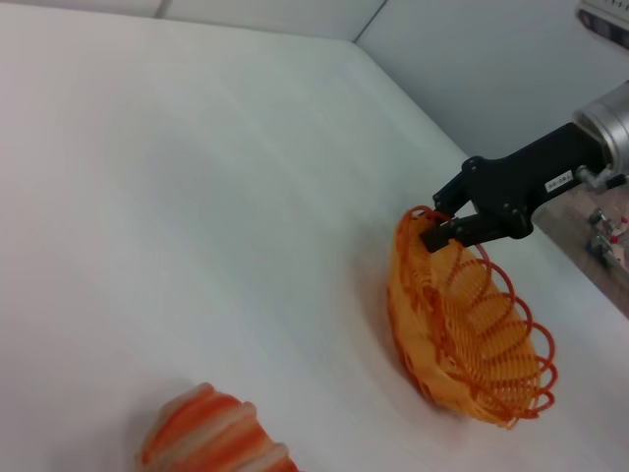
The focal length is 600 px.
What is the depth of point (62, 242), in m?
0.286
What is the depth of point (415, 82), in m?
0.828
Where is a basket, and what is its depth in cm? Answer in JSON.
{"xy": [462, 331], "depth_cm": 45.5}
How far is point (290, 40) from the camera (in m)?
0.674
